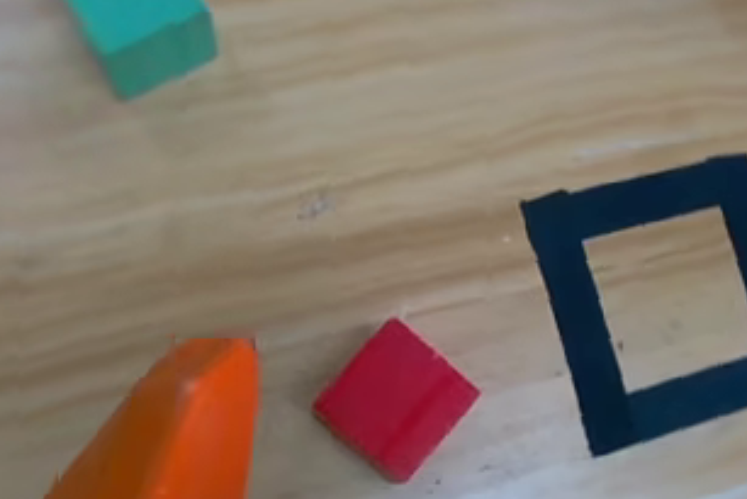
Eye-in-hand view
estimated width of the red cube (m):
0.039
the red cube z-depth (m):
0.316
